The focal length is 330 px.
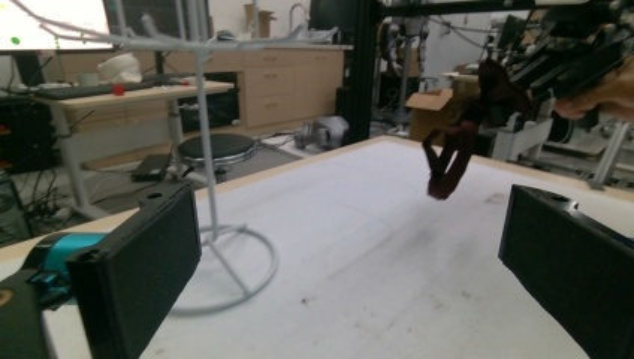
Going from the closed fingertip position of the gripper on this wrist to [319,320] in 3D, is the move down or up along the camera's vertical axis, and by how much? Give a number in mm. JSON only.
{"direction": "down", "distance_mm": 107}

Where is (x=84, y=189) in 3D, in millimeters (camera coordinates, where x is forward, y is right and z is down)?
(1583, -1144, 48)

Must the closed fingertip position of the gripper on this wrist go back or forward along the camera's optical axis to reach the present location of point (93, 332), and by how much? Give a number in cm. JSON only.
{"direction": "back", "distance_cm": 5.7}

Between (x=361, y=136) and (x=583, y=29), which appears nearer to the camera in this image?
(x=583, y=29)

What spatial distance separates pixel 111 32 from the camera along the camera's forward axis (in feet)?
4.863

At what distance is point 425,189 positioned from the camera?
1.668 ft

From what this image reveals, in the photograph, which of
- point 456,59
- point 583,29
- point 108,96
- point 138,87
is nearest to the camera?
point 583,29

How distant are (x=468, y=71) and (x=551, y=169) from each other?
3.510 ft

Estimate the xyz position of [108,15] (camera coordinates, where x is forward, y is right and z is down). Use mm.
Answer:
(1451, -941, -739)

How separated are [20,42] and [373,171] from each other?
148.8cm

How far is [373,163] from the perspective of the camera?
609mm

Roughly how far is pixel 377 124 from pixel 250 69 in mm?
1524

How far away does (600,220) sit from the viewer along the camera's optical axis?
1.397 ft

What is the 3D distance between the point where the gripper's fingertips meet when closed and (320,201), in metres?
0.351

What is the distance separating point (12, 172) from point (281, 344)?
2.667 m

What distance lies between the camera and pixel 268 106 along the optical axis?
314.4 centimetres

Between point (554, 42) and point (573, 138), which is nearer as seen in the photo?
point (554, 42)

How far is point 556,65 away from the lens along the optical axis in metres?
0.346

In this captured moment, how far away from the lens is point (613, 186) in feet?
6.663

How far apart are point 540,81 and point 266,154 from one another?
96.31 inches

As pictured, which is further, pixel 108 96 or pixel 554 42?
pixel 108 96

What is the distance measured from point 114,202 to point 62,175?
0.668 metres

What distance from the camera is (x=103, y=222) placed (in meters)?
0.432

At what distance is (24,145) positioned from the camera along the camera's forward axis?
2.041m

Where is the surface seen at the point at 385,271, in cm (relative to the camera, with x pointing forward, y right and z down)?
(32.2, 6.7, 9.1)

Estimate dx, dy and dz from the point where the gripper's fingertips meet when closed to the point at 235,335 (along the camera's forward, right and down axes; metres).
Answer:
(0.134, -0.072, 0.112)

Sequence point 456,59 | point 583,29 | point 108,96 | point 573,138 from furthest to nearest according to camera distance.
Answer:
point 456,59 → point 573,138 → point 108,96 → point 583,29
